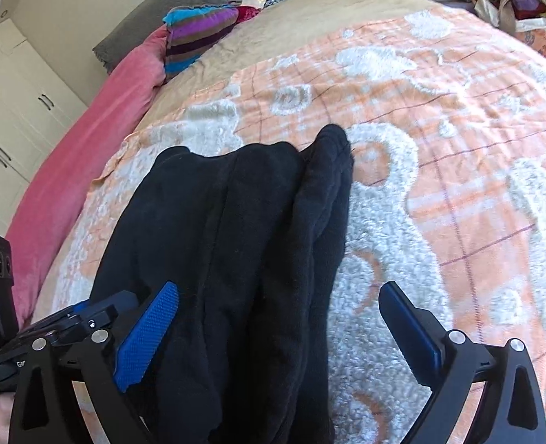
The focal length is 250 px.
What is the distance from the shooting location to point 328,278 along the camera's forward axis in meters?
0.140

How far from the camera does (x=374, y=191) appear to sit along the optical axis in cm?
16.9

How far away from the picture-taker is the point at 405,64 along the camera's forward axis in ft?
0.754

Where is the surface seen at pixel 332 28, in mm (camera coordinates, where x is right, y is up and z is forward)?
(127, 419, 413)

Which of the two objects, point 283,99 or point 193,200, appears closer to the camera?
point 193,200

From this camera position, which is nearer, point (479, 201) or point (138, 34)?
point (479, 201)

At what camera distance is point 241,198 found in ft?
0.426

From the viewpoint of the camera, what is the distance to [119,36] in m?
1.355

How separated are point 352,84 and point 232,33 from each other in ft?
3.373

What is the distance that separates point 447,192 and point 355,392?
0.450 feet

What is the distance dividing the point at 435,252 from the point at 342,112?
0.173m

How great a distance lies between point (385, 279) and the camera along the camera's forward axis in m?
0.133

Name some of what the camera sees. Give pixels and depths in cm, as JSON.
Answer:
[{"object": "garment", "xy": [240, 264], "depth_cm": 11.4}, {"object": "orange blanket", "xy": [464, 117], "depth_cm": 15.6}]

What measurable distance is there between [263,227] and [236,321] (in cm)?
4.6

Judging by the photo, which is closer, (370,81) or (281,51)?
(370,81)

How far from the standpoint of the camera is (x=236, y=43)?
0.704 meters

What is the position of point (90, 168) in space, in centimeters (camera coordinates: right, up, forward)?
(-53.9, 15.2, 58.1)

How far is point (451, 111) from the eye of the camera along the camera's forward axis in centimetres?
16.6
